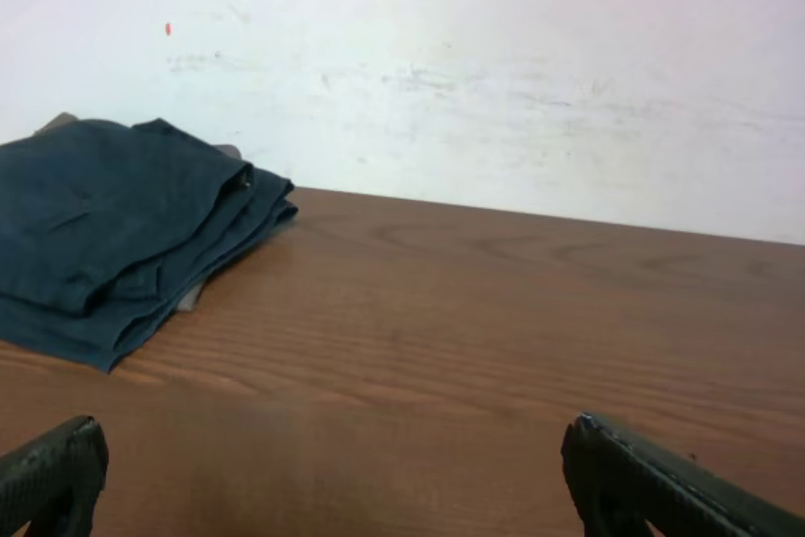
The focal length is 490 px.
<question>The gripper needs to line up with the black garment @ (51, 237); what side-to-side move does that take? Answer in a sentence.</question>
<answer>Laterally, the black garment @ (51, 237) lies away from the gripper tips by 8.6 inches to the left.</answer>
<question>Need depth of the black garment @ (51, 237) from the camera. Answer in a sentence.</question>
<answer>In this image, the depth of the black garment @ (51, 237) is roughly 14.4 inches.</answer>
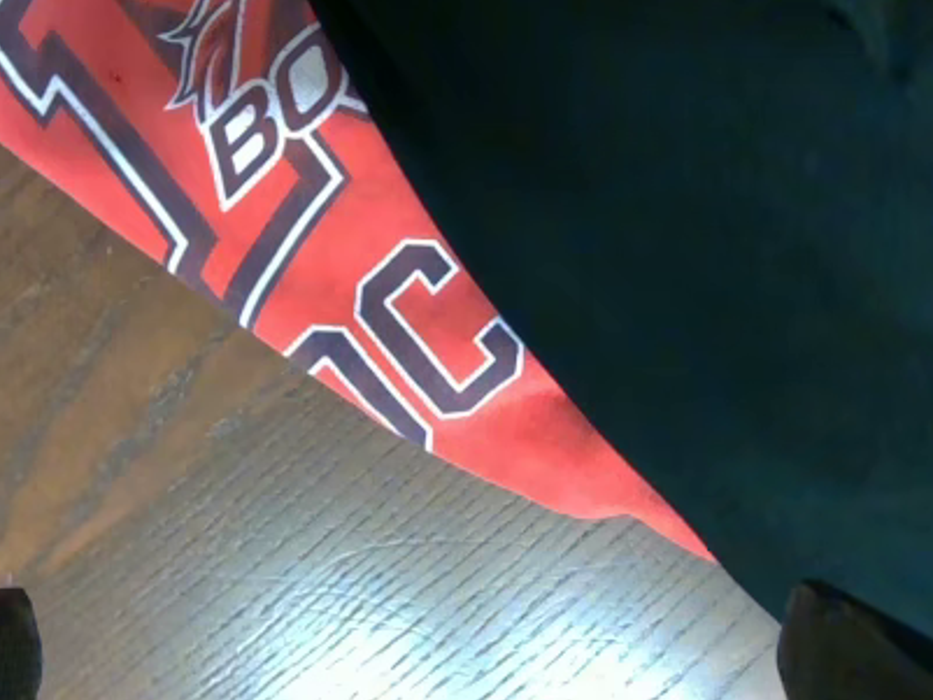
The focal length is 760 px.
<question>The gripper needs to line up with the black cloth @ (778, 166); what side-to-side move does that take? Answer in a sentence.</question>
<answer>Laterally, the black cloth @ (778, 166) lies away from the gripper tips by 3.9 inches to the right.</answer>
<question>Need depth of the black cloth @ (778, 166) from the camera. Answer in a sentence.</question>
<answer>In this image, the depth of the black cloth @ (778, 166) is roughly 7.8 inches.</answer>
